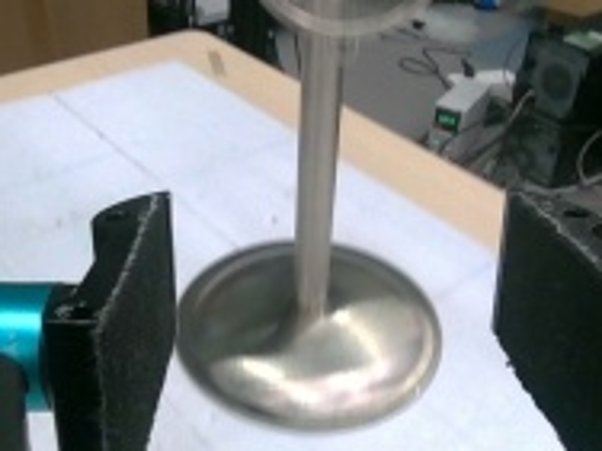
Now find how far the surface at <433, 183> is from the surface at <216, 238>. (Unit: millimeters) approx. 170 millimeters
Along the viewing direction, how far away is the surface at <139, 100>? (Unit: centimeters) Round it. approx. 61 centimeters
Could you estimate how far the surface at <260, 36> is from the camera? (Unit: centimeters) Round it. approx. 153 centimeters
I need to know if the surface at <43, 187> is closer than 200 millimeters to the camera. no
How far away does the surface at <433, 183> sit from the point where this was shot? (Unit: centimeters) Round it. approx. 52 centimeters
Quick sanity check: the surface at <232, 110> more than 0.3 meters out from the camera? yes
